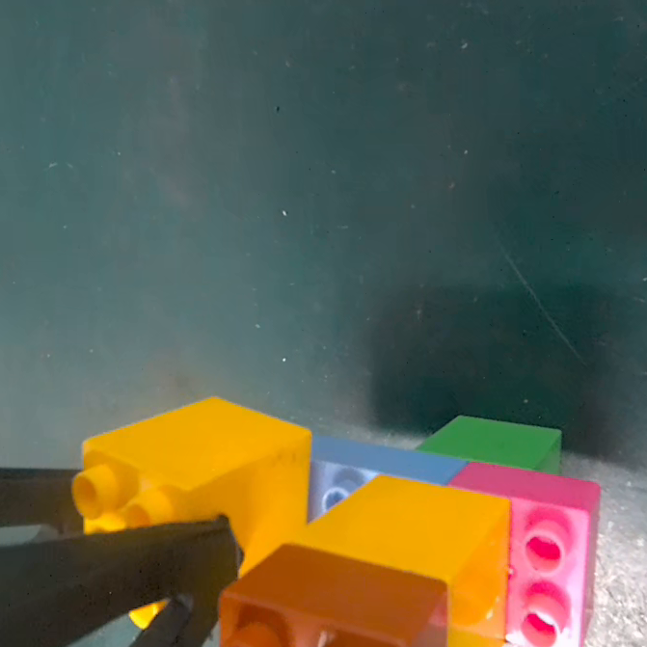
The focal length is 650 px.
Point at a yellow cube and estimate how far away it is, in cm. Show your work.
Position in the image: (202, 462)
Opposite edges: (83, 449), (306, 500)
Span in the image = sqrt((306 - 83)^2 + (500 - 449)^2) = 229 px
Physical span ≈ 5.1 cm
Distance = focal length * physical span / span in the image = 650 * 5.1 / 229 = 14.5 cm
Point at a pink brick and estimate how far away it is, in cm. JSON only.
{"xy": [550, 502], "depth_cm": 12.7}
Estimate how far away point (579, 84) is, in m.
0.177
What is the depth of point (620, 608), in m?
0.188
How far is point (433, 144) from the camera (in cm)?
19.7
